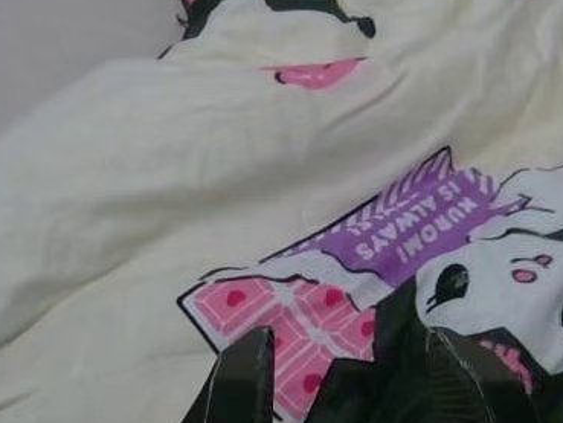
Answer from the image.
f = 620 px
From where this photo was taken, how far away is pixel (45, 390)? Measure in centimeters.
The camera is 27.8 cm from pixel (45, 390).
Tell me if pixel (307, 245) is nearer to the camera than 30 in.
Yes.
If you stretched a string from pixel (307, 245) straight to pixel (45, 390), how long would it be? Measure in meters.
About 0.139 m.
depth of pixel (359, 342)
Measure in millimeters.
284 mm, roughly.
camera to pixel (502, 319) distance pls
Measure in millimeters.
About 275 mm.
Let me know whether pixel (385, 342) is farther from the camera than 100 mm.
Yes.
